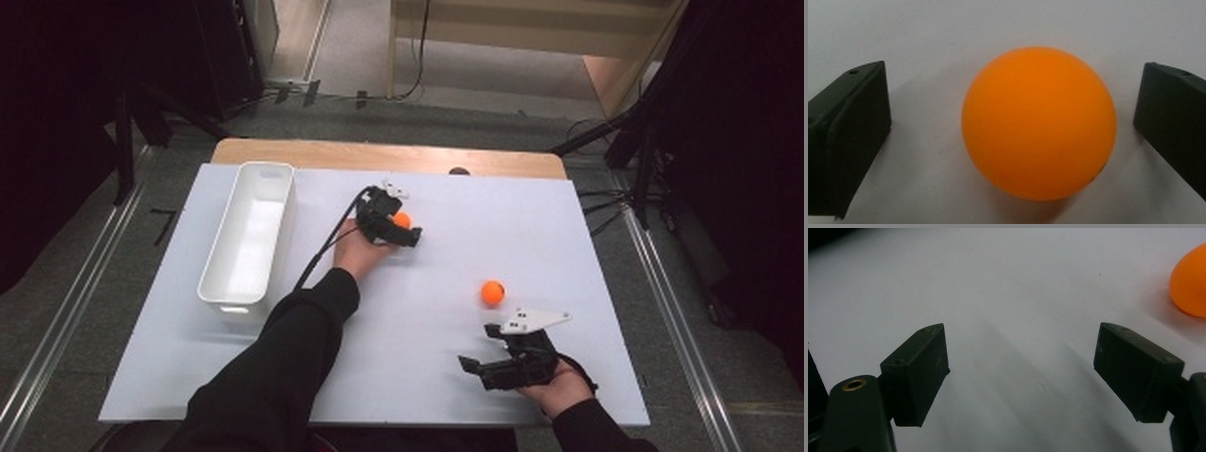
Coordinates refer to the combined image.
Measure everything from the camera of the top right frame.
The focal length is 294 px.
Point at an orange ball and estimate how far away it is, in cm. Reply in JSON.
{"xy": [1039, 125], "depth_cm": 6.7}
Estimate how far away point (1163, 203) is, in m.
0.090
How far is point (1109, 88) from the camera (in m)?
0.107
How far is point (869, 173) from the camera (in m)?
0.094
